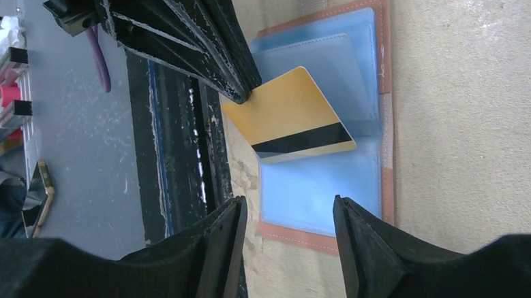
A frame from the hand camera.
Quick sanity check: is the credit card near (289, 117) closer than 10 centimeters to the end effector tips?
yes

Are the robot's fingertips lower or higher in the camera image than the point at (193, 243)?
higher

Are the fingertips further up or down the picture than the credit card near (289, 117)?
down

